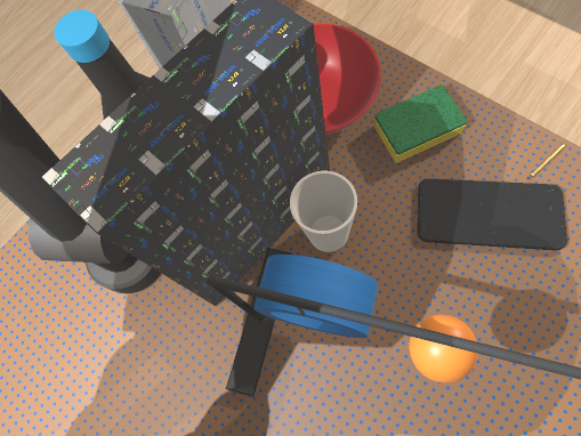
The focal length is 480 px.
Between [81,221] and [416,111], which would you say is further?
[416,111]

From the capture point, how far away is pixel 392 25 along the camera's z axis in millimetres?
1427

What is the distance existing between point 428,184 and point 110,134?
371 millimetres

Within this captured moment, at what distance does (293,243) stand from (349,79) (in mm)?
231

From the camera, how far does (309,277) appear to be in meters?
0.404

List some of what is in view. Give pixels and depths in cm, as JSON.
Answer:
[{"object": "phone", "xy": [491, 214], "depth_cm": 54.2}, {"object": "cup", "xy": [324, 209], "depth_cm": 55.6}, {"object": "ball", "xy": [443, 355], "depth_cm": 33.0}, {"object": "sponge", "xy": [419, 123], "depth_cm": 57.0}]

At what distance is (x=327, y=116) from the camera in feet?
2.023

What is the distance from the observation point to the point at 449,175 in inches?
22.56

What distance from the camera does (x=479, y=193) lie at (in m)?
0.552

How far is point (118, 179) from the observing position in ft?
1.023

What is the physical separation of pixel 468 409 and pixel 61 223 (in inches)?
16.93

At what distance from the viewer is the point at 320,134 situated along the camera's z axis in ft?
1.540

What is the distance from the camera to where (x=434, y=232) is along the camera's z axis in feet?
1.783

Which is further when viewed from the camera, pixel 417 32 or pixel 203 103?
pixel 417 32

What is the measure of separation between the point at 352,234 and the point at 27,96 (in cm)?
135.1

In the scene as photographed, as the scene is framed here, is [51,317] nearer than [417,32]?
Yes

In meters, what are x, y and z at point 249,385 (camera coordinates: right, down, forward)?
(-0.043, 0.176, 0.509)

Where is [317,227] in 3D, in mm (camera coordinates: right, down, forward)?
(33, 11, 567)
